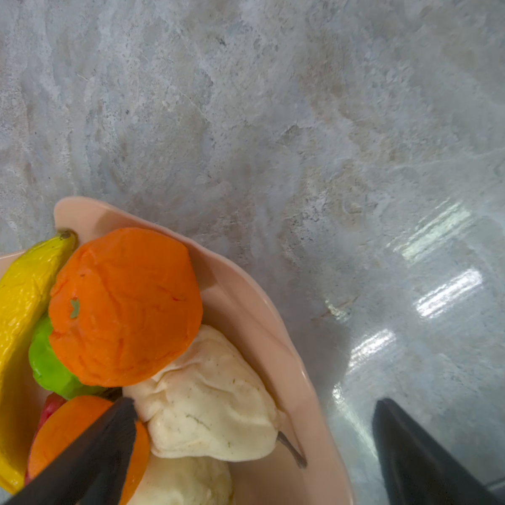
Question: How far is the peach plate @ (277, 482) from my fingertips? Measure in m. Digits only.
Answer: 0.101

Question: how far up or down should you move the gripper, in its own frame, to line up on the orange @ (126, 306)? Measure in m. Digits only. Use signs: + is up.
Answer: 0.023

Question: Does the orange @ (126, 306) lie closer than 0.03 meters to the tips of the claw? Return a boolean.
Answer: False

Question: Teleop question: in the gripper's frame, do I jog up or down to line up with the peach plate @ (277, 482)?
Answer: down

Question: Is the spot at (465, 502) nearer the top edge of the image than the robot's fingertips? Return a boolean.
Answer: False

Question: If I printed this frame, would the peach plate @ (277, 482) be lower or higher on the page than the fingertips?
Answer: Lower

